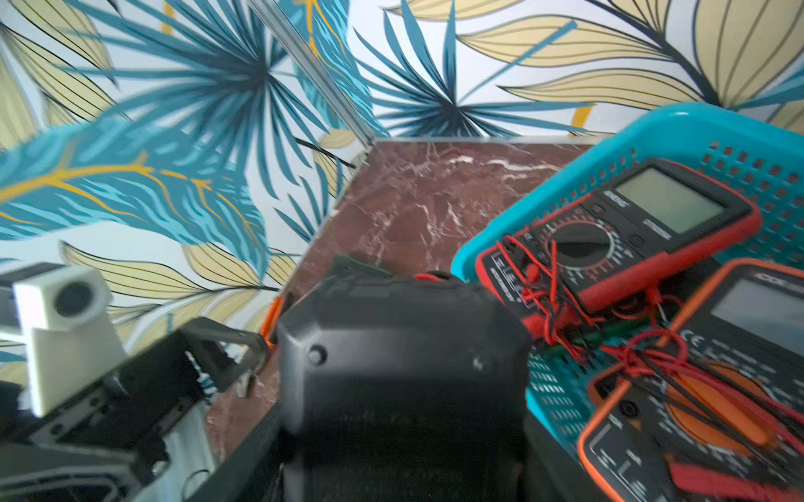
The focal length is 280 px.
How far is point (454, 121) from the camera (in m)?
0.565
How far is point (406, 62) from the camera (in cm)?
50.9
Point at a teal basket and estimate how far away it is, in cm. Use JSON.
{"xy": [693, 131], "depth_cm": 25.2}
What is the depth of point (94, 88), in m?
0.441
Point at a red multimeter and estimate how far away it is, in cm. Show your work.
Location: (663, 216)
Edges: (592, 191), (643, 290)
Size in the image = sqrt((643 - 592)^2 + (290 - 191)^2) = 111 px
Actual size ≈ 9.0 cm
Distance from the camera = focal length * actual size / size in the image = 280 * 9.0 / 111 = 22.7 cm
